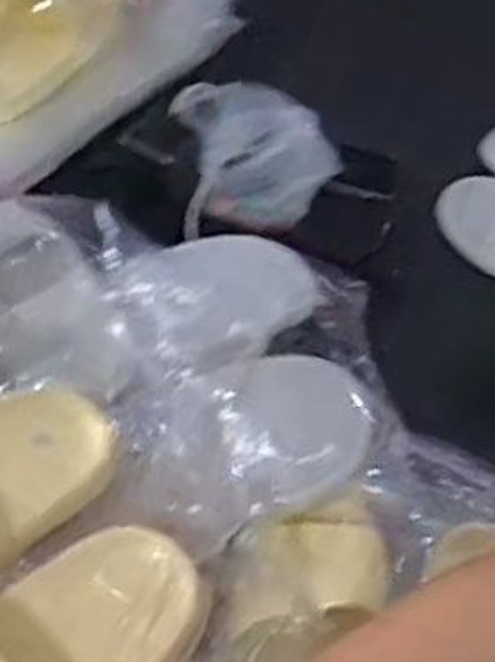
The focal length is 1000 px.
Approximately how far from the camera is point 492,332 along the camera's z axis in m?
0.92

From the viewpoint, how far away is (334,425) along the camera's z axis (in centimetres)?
71.6

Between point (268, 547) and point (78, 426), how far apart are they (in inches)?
6.05

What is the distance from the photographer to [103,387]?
0.70 metres

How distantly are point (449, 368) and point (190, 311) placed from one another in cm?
33.1

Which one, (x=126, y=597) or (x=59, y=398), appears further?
(x=59, y=398)

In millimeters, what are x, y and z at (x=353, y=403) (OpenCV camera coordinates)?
(75, 51, 713)

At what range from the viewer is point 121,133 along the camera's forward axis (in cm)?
79.2

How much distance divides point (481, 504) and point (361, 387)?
121 mm

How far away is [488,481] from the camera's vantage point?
0.74 metres

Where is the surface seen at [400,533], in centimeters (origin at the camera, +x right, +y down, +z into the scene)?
(10.2, 13.5, 68.3)

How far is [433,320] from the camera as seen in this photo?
3.010 feet

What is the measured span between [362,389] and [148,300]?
166 millimetres

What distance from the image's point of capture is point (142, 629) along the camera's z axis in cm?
51.6

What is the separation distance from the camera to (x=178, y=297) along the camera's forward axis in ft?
2.36

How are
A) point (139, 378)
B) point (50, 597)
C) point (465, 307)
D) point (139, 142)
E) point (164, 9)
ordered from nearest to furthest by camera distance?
point (50, 597) < point (139, 378) < point (139, 142) < point (465, 307) < point (164, 9)

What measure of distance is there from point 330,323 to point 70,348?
18.7cm

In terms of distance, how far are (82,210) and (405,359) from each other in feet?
1.12

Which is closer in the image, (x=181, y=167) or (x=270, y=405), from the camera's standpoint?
(x=270, y=405)

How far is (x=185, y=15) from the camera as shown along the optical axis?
3.609ft

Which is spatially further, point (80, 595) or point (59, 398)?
point (59, 398)

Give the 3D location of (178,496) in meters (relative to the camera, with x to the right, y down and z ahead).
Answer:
(-0.042, 0.100, 0.616)

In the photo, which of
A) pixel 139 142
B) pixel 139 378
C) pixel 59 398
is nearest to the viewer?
pixel 59 398
